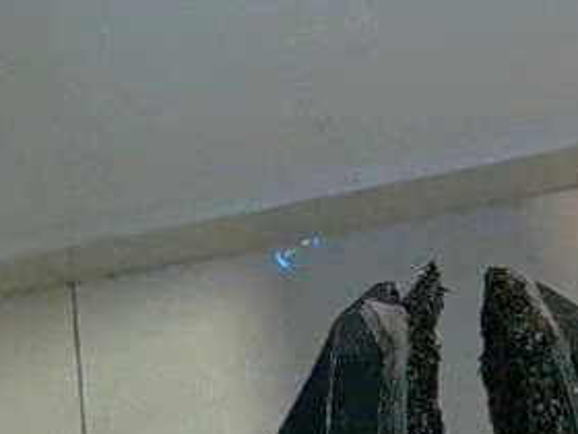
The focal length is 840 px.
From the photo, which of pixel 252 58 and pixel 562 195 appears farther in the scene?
pixel 562 195

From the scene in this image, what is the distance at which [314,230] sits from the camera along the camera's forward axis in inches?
28.44

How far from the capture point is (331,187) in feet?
2.132

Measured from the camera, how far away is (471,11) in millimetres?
446

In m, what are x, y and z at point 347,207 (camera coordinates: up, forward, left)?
(0.008, 0.691, -0.049)

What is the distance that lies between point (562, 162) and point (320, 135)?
0.238 metres

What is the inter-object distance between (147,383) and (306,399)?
2.178 feet

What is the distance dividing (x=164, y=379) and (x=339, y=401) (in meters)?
0.664

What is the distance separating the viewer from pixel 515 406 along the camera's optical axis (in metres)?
0.084

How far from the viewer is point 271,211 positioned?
0.675 m

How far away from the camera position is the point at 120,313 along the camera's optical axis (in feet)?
2.470

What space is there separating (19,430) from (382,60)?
460 mm

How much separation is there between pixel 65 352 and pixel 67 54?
37.9 centimetres

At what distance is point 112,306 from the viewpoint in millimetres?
756

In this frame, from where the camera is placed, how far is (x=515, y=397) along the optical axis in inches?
3.32

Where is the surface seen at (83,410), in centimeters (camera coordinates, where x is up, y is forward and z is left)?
(-16.3, 72.8, 17.1)

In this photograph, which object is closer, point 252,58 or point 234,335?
point 252,58

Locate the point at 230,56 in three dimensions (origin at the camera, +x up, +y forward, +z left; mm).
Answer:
(87, 456, 31)

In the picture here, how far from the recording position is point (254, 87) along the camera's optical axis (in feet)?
1.615

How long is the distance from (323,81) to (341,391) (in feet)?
1.394
